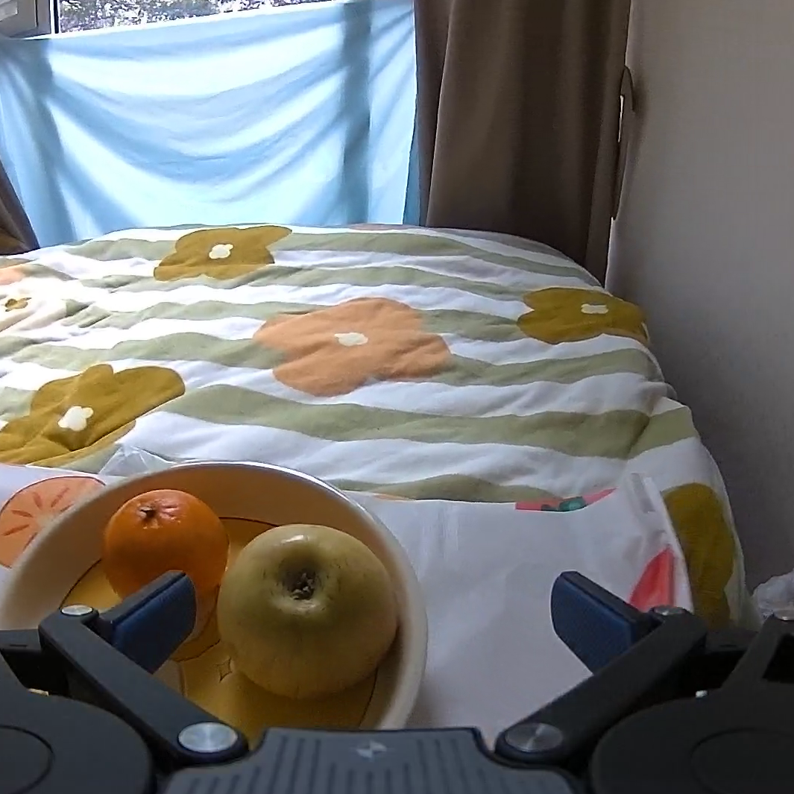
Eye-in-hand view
Q1. If the bowl located at x=57, y=570 were pushed directly away from the centre of the photo, which way would it move in the image, right or left?
A. right
B. left
A1. B

Q2. Of the two sideways gaps around the bowl located at x=57, y=570, is the gap to the left border the larger one?
A. no
B. yes
A2. A

